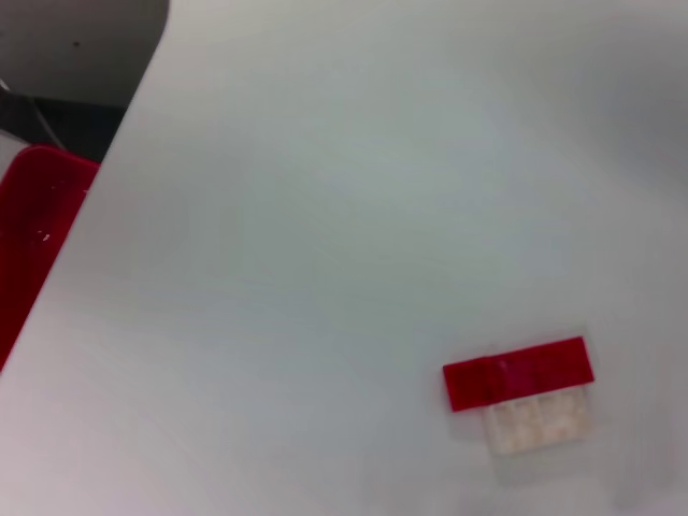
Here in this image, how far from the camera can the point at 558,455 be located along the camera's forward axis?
0.716ft

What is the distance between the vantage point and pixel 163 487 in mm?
214

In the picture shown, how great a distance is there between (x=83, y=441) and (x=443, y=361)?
12.3 cm

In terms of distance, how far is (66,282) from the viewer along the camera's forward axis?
0.747 feet

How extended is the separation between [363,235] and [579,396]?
0.305ft

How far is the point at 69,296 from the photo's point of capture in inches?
8.91

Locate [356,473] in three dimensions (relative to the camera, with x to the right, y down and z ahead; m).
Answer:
(0.002, 0.070, 0.218)

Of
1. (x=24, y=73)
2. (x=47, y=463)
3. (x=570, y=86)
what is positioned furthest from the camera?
(x=24, y=73)

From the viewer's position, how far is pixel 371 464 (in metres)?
0.22

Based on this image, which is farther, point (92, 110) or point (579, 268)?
point (92, 110)

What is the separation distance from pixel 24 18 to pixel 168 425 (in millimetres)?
687

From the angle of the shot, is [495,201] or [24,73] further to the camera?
[24,73]

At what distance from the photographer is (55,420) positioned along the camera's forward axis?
0.22m

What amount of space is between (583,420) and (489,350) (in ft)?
0.12

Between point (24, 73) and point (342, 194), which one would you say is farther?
point (24, 73)

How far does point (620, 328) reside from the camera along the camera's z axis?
234 millimetres

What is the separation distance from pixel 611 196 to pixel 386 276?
9.0cm

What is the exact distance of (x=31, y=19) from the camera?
0.74m

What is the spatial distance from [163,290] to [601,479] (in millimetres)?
162

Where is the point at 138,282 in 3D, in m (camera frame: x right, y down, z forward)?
(-0.074, 0.007, 0.228)

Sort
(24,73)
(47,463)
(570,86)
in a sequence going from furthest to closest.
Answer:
(24,73) > (570,86) > (47,463)

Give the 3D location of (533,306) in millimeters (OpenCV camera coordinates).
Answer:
(66, 16, 234)

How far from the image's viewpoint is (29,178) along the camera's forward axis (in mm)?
707
